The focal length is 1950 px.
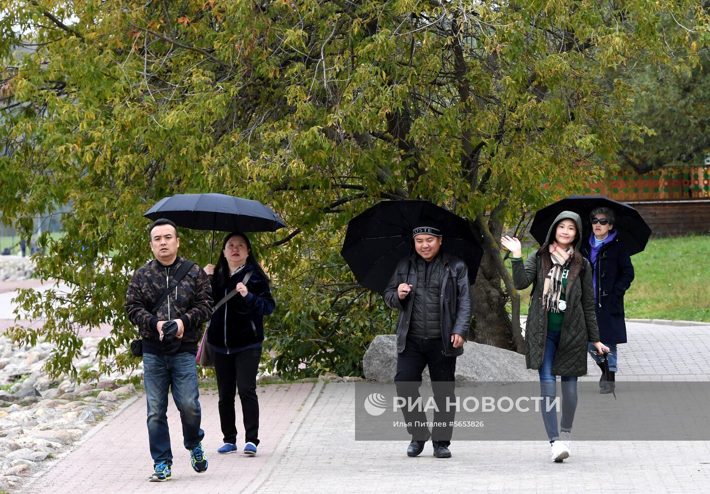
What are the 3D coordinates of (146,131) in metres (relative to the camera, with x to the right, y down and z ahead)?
(-1.99, -1.11, 18.59)

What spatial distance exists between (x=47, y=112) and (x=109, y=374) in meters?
3.44

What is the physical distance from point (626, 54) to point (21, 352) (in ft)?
90.9

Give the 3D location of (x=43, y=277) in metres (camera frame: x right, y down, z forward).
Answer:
(-3.37, 0.33, 21.09)

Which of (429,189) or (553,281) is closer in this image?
(553,281)

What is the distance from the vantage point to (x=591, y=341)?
43.5 ft

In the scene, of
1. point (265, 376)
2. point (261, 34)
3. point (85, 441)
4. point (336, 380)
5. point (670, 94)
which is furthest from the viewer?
point (670, 94)

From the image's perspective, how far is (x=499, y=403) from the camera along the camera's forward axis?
18328 millimetres

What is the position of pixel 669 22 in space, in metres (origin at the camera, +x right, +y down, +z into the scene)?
(4.80, -3.43, 29.81)

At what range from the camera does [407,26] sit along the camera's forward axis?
60.3 ft

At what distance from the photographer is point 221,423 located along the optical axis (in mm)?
14367

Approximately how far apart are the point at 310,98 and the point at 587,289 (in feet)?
19.3

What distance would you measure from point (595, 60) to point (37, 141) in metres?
5.84

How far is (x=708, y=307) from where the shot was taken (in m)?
37.2

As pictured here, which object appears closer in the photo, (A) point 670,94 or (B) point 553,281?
(B) point 553,281

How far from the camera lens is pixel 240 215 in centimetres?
1445

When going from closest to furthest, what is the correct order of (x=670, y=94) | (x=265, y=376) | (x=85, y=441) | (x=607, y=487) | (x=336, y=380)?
(x=607, y=487)
(x=85, y=441)
(x=336, y=380)
(x=265, y=376)
(x=670, y=94)

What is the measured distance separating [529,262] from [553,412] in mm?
1086

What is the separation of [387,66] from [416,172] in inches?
83.5

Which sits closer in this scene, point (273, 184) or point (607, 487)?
point (607, 487)

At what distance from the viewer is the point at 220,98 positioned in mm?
18266

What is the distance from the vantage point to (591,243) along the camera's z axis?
58.8 feet

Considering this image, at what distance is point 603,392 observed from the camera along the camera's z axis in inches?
741
